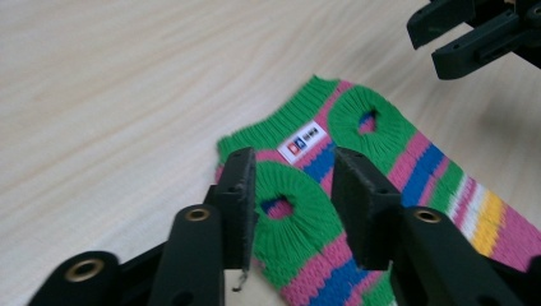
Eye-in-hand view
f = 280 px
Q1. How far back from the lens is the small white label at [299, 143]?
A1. Its depth is about 19.0 cm.

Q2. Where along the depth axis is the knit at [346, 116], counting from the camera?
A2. Looks like 21.5 cm.

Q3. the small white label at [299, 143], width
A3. About 1.4 cm, judging by the image.

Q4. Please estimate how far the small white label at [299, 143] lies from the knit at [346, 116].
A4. Looks like 5.1 cm.

